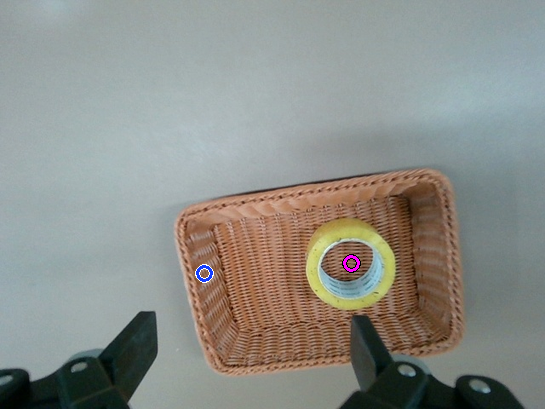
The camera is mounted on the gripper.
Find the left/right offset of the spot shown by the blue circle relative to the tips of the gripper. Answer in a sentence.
My estimate is 3.4 inches to the left.

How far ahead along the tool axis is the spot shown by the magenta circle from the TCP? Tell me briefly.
12.2 inches from the fingertips.

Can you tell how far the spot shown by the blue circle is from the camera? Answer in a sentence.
It's 17.8 inches away.

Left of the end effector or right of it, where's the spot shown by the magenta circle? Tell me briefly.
The spot shown by the magenta circle? right.

